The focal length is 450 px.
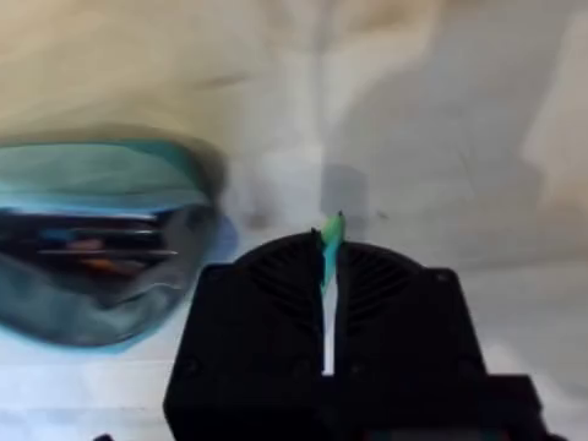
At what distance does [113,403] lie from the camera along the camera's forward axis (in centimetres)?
39.0

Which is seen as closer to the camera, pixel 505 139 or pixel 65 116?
pixel 505 139

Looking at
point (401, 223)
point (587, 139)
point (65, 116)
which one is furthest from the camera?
point (65, 116)

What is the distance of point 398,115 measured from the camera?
235 mm

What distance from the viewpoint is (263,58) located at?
0.245m

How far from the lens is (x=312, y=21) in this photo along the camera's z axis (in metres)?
0.230

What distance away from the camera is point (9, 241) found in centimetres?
29.2

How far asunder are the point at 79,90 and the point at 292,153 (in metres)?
0.141

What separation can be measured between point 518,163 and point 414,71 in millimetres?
72

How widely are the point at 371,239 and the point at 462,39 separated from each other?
0.390ft

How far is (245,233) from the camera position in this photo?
0.957 feet

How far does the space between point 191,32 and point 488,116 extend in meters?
0.167

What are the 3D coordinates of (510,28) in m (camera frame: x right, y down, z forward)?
(0.102, -0.091, 0.204)

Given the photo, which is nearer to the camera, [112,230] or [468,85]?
[468,85]

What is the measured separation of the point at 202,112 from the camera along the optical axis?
268 millimetres

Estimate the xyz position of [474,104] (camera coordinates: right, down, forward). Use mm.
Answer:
(92, -59, 222)

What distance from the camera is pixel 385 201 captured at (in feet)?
0.838

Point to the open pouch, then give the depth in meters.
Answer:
(64, 239), 0.284 meters
